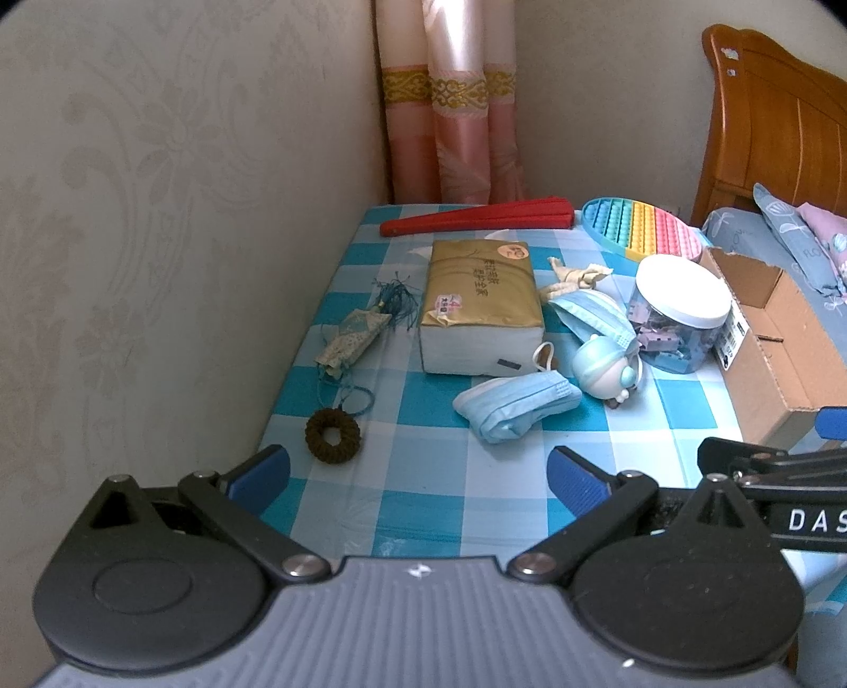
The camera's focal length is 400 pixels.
> Which direction, right or left, should a viewer glance to move from the mask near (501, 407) over to the brown hair scrunchie in this picture?
1) left 2) right
1)
> Suppose the brown hair scrunchie got nudged directly away from the mask. Would it move to the right or left in the image?
1) left 2) right
1)
